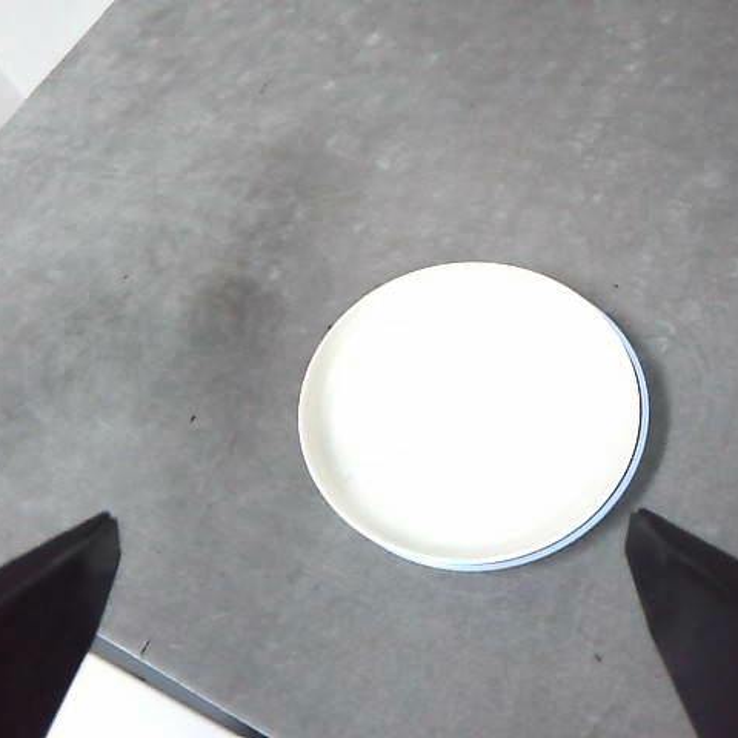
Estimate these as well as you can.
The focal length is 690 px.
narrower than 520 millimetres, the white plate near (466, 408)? Yes.
